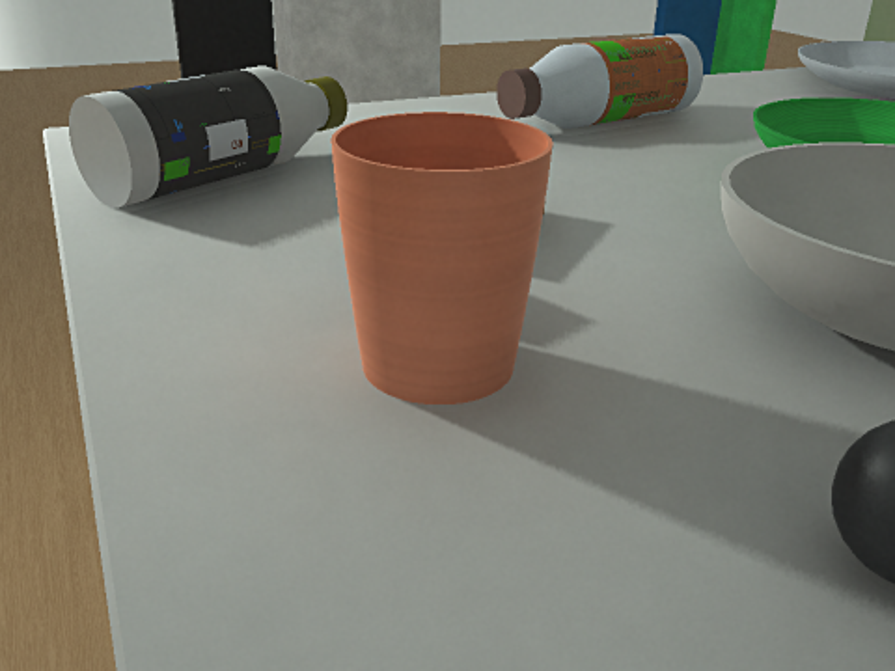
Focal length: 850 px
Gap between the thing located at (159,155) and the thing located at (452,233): 166 millimetres
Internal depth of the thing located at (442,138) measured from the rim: 70 millimetres
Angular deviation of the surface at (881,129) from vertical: 45 deg
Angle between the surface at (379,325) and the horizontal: 84 deg
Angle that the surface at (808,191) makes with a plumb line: 31 deg
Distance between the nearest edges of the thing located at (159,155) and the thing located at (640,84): 105 millimetres
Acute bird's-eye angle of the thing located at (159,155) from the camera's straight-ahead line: 39 deg
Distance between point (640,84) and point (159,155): 318 millimetres
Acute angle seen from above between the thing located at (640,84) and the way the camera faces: 56 deg
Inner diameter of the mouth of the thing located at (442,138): 63 millimetres
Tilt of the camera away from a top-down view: 62 deg
